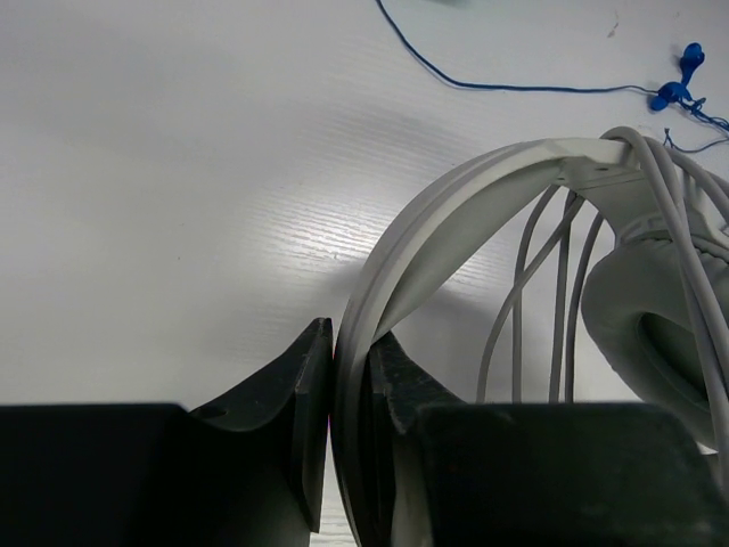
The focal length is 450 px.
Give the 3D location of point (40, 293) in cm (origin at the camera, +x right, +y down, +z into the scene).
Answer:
(-15.6, 0.6, 21.0)

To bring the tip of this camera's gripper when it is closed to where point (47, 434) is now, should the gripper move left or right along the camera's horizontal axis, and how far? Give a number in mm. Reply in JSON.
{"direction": "left", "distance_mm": 17}

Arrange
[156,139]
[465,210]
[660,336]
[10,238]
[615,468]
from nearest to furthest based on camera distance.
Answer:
[615,468], [465,210], [660,336], [10,238], [156,139]

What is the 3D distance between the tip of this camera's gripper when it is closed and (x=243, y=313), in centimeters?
10.6

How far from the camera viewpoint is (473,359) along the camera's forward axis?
27.3 cm

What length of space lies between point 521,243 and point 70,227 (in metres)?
0.246

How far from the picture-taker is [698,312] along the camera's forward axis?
0.128m

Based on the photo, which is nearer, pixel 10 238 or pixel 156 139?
pixel 10 238

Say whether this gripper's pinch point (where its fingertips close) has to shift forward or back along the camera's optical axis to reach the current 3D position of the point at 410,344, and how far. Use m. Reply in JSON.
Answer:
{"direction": "forward", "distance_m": 0.113}

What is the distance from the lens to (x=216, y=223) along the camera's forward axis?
9.41 inches

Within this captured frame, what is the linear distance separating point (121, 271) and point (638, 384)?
9.53 inches

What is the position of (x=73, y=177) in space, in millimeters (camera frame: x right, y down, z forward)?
(-148, -51, 221)

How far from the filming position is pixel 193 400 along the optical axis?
8.80 inches

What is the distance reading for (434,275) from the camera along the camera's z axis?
132 millimetres

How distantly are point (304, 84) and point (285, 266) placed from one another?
111mm

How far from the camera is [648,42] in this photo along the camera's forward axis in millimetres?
361

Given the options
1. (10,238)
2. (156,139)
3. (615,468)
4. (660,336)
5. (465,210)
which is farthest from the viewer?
(156,139)

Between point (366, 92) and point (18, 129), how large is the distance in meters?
0.186

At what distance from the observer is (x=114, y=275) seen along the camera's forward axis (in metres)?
0.221

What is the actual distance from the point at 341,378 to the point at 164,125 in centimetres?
19.0

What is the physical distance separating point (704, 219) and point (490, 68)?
0.691ft

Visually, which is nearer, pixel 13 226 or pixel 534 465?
pixel 534 465

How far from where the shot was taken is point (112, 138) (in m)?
0.229

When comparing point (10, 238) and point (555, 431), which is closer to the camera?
point (555, 431)

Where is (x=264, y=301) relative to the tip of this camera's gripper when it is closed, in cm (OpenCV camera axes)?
(-5.0, -0.5, 9.1)

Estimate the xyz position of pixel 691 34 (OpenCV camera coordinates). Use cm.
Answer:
(27.7, -20.9, 37.8)

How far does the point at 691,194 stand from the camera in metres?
0.143
